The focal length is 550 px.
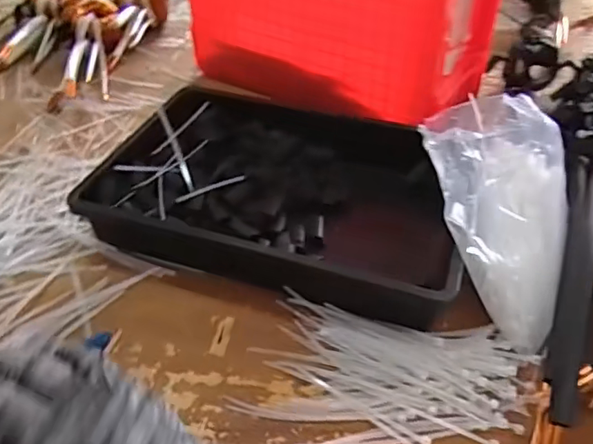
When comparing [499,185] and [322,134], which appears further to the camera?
[322,134]

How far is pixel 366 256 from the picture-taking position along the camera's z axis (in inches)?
21.40

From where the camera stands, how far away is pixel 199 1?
74.7cm

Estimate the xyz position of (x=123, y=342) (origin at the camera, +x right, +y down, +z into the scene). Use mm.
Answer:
(-148, 104, 472)

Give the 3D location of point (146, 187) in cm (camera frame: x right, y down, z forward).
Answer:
(-15.6, -3.6, 57.2)

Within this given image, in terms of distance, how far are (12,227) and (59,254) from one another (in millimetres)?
70

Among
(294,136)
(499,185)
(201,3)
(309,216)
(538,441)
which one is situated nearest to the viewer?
(538,441)

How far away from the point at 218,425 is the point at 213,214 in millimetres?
210

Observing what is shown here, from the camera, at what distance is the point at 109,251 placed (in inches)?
21.64

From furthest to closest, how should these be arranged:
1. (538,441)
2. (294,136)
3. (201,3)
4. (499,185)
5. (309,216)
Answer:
(201,3), (294,136), (309,216), (499,185), (538,441)

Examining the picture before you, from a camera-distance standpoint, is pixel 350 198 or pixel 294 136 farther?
pixel 294 136

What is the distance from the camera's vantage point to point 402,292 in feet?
1.516

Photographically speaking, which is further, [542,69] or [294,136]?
[542,69]

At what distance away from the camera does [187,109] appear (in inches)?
25.79

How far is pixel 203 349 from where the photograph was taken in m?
0.474

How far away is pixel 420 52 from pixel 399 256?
0.779ft

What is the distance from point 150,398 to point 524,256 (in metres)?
0.353

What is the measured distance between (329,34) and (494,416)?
465mm

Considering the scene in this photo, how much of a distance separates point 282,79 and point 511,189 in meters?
0.381

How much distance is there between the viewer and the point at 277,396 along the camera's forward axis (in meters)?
0.439

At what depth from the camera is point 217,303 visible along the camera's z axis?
0.510m

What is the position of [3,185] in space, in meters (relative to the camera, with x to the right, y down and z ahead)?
(-0.335, -0.042, 0.627)

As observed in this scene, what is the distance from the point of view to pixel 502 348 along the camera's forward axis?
0.449 m
